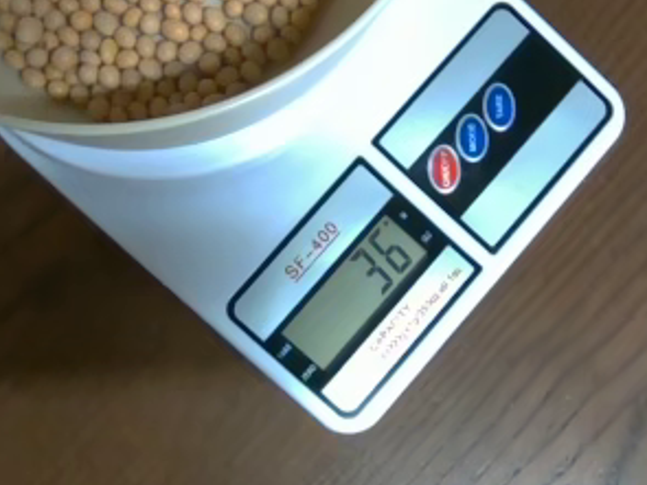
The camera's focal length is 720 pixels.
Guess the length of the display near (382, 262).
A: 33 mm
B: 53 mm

B

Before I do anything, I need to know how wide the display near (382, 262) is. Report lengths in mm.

19 mm

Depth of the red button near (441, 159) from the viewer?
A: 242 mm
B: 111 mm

A

